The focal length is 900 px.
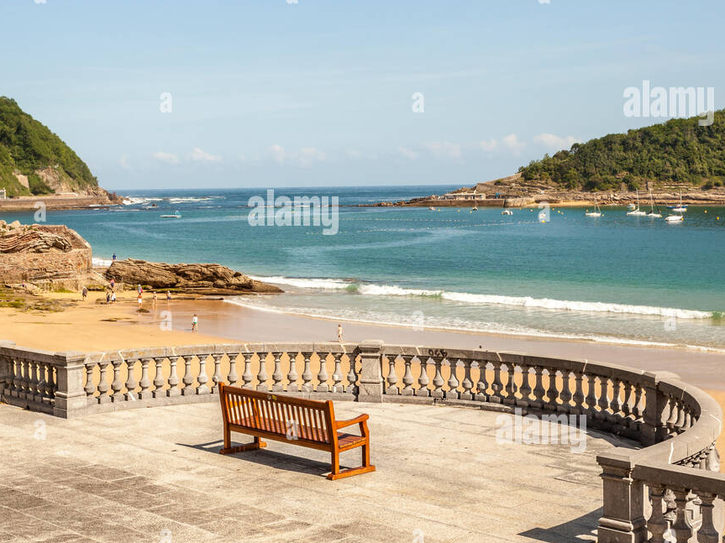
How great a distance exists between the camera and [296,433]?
1032cm

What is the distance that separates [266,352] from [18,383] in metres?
3.89

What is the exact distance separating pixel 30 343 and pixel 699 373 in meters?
25.1

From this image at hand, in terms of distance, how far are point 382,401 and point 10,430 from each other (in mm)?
5442

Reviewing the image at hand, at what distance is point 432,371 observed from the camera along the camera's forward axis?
775 inches

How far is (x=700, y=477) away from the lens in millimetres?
7127

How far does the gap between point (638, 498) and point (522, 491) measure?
82.1 inches

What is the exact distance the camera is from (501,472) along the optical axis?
10224 millimetres

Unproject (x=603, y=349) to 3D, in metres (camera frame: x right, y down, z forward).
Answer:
(8.94, 2.90, 34.40)

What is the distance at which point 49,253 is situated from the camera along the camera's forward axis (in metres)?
61.0

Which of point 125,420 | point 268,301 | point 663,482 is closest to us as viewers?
point 663,482

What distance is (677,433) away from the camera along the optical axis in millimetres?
10697

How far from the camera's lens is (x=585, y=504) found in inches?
359

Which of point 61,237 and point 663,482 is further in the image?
point 61,237

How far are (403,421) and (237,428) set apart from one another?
9.29 feet

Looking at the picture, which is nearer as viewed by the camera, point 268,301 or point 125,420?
point 125,420

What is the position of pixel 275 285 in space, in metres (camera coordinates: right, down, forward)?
(-6.13, 1.01, 63.38)

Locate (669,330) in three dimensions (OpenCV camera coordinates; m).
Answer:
(13.39, 2.57, 40.69)

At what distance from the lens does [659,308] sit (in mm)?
48842

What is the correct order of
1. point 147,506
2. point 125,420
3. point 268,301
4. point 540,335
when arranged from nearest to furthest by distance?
point 147,506, point 125,420, point 540,335, point 268,301

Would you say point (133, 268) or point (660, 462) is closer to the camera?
point (660, 462)

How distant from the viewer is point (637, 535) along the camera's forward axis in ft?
24.6

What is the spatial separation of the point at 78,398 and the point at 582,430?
23.2ft
